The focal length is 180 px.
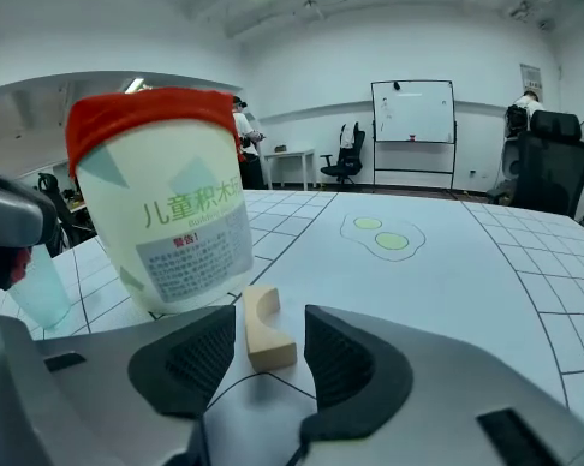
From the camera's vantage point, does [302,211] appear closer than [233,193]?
No

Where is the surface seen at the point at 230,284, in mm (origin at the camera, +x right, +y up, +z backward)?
(-63, -53, -178)

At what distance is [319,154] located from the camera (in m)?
3.060

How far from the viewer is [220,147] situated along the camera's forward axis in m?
0.138

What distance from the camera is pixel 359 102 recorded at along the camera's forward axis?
2378 mm

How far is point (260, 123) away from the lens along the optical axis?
10.503 feet

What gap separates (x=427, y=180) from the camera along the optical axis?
8.209 ft

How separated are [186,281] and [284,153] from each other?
324.2 cm

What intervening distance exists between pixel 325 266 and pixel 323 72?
11.152 ft

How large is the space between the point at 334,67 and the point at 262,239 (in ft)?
10.962

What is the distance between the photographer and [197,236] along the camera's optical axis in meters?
0.137

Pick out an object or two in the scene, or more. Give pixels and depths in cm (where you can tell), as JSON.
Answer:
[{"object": "chair", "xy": [343, 159], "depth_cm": 276.5}, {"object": "tan block", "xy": [264, 326]}, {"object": "whiteboard", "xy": [411, 111], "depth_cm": 201.5}]

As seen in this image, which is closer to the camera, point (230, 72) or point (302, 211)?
point (302, 211)

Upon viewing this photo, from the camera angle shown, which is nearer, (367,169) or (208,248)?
(208,248)

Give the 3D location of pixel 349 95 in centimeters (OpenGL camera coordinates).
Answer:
(95.1, 213.0, -236.5)

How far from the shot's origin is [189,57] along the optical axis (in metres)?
1.680

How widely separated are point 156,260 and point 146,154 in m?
0.083

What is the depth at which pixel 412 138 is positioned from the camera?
7.175 ft
